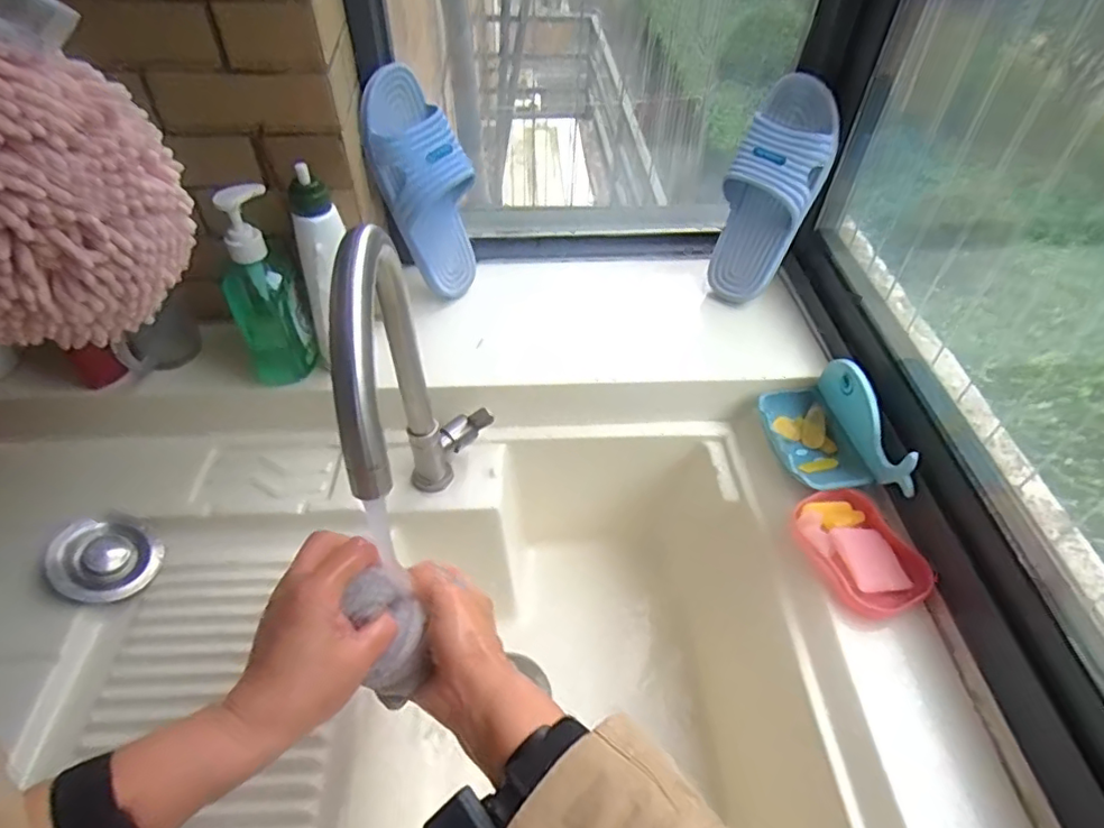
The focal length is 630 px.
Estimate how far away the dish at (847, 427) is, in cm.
60.6
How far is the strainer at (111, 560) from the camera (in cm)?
55.2
